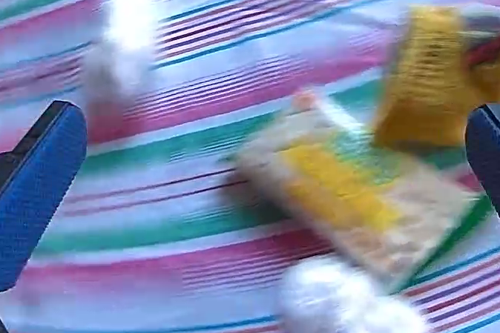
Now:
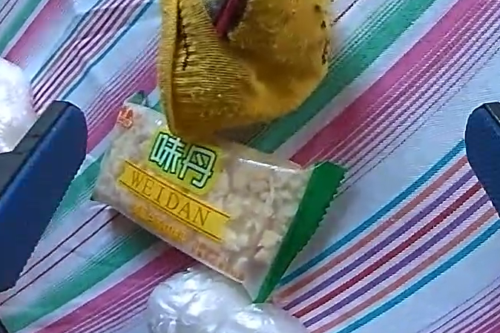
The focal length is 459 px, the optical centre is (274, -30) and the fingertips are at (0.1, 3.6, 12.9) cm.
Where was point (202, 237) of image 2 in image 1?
[363, 227]
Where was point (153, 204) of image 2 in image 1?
[319, 185]
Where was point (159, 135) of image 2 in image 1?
[345, 127]
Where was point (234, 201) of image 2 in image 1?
[404, 203]
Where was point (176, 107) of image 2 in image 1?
[396, 108]
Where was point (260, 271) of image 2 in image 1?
[403, 268]
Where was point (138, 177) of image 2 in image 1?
[311, 156]
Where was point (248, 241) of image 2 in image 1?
[406, 240]
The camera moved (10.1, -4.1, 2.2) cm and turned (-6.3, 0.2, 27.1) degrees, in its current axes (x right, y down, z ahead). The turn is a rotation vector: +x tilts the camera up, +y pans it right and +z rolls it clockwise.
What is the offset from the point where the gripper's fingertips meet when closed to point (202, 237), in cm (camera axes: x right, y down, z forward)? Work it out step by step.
Match in image 1: (363, 227)
Lens distortion: too large to triangulate
Depth by eye ≈ 14.7 cm
Right of the camera ≈ -2.7 cm
Down from the camera ≈ 9.9 cm
Offset = (right, down, depth) − fingertips = (-2.7, 9.9, 14.7) − (0.1, 3.6, 12.9) = (-2.8, 6.3, 1.8) cm
Is that point where the fingertips would close? no
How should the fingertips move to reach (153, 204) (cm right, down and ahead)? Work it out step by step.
Match in image 1: (319, 185)
Lens distortion: too large to triangulate
Depth by eye ≈ 16.3 cm
Right of the camera ≈ -4.9 cm
Down from the camera ≈ 9.4 cm
Offset = (right, down, depth) − fingertips = (-4.9, 9.4, 16.3) − (0.1, 3.6, 12.9) = (-5.0, 5.8, 3.4) cm
Is that point where the fingertips would close? no
